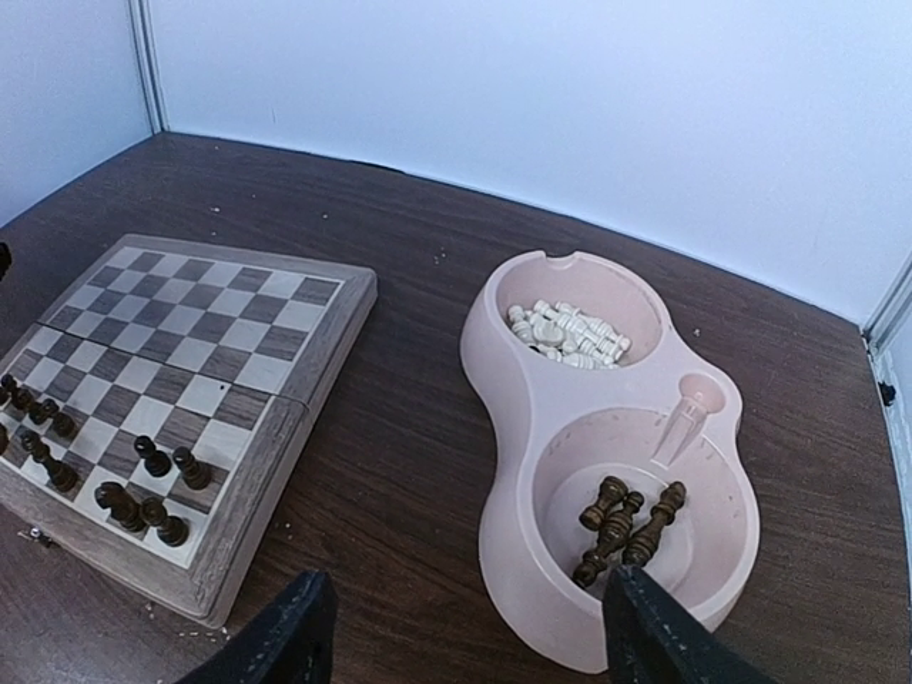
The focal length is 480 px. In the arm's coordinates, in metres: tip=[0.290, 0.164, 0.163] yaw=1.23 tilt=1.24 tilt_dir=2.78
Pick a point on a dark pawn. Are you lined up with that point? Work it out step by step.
Dark pawn: at (173, 527)
Going straight down, the gripper lands at: (451, 681)
Gap right in the image ≈ -0.147 m
Gap up in the image ≈ 0.055 m
Image right, in the arm's axes = (cos(yaw), sin(yaw)) = (cos(1.23), sin(1.23)) = (0.334, 0.942)
Image up, in the arm's axes = (-sin(yaw), cos(yaw)) = (-0.942, 0.334)
Move = gap right × image right + gap up × image up = -0.147 × (0.334, 0.942) + 0.055 × (-0.942, 0.334) = (-0.101, -0.120) m
New position = tip + move = (0.290, 0.164) + (-0.101, -0.120) = (0.189, 0.044) m
Length of the move = √((-0.101)² + (-0.120)²) = 0.157 m
Lined up (within 0.02 m)? 0.157 ≥ 0.02, so no
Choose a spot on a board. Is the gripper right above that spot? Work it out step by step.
Board: at (207, 349)
Going straight down, the gripper lands at: (451, 681)
Gap right in the image ≈ -0.176 m
Gap up in the image ≈ 0.192 m
Image right, in the arm's axes = (cos(yaw), sin(yaw)) = (cos(1.23), sin(1.23)) = (0.334, 0.942)
Image up, in the arm's axes = (-sin(yaw), cos(yaw)) = (-0.942, 0.334)
Move = gap right × image right + gap up × image up = -0.176 × (0.334, 0.942) + 0.192 × (-0.942, 0.334) = (-0.240, -0.102) m
New position = tip + move = (0.290, 0.164) + (-0.240, -0.102) = (0.050, 0.062) m
Length of the move = √((-0.240)² + (-0.102)²) = 0.261 m
Lined up (within 0.02 m)? 0.261 ≥ 0.02, so no
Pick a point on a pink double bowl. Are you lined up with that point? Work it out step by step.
Pink double bowl: at (650, 421)
Going straight down, the gripper lands at: (451, 681)
Gap right in the image ≈ 0.115 m
Gap up in the image ≈ 0.134 m
Image right, in the arm's axes = (cos(yaw), sin(yaw)) = (cos(1.23), sin(1.23)) = (0.334, 0.942)
Image up, in the arm's axes = (-sin(yaw), cos(yaw)) = (-0.942, 0.334)
Move = gap right × image right + gap up × image up = 0.115 × (0.334, 0.942) + 0.134 × (-0.942, 0.334) = (-0.088, 0.153) m
New position = tip + move = (0.290, 0.164) + (-0.088, 0.153) = (0.202, 0.317) m
Length of the move = √((-0.088)² + 0.153²) = 0.177 m
Lined up (within 0.02 m)? 0.177 ≥ 0.02, so no
